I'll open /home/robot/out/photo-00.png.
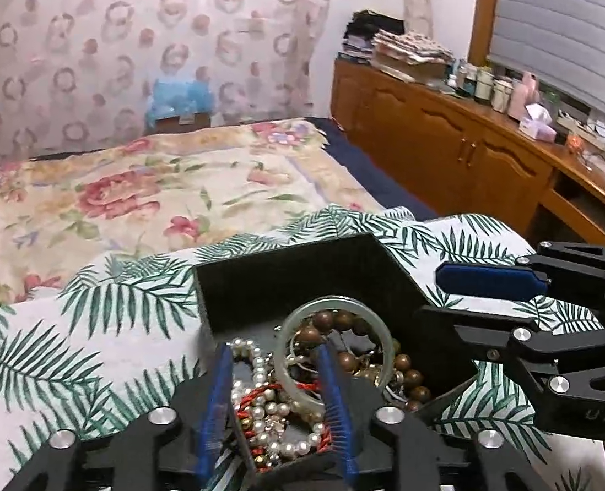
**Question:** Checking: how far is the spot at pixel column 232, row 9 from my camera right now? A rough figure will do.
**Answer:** 153 centimetres

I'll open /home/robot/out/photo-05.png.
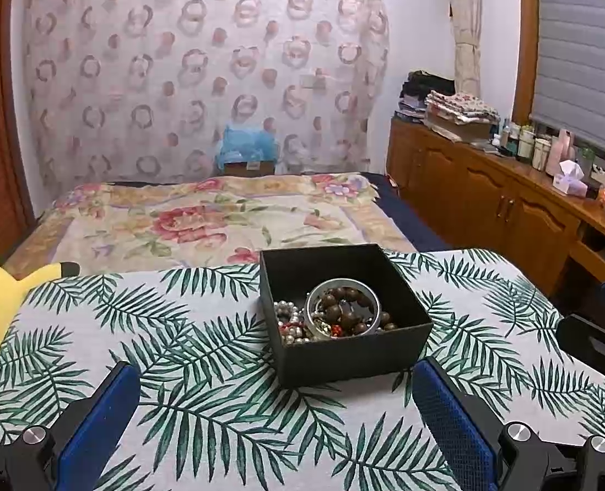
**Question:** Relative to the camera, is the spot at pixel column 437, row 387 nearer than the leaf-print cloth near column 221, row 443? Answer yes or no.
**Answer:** Yes

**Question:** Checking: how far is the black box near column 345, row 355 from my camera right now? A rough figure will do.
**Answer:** 25 centimetres

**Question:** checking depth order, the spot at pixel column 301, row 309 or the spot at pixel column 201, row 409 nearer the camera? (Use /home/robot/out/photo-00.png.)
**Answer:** The spot at pixel column 201, row 409

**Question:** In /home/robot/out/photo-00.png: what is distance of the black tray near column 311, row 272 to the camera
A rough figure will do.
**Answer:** 23 centimetres

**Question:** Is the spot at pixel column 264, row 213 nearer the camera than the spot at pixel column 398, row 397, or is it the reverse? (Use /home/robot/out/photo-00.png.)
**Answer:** The spot at pixel column 398, row 397

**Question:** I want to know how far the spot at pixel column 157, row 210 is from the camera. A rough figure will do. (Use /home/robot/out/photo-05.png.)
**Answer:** 120 centimetres

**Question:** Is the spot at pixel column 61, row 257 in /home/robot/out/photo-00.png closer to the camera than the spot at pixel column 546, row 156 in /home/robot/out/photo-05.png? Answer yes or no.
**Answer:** Yes

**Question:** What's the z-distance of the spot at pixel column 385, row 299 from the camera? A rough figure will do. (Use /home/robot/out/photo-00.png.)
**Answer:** 23 centimetres

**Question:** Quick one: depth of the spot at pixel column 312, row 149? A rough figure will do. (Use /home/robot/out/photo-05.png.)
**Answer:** 216 centimetres

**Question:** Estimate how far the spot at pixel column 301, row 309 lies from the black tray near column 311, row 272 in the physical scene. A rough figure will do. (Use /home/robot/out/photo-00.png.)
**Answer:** 4 centimetres

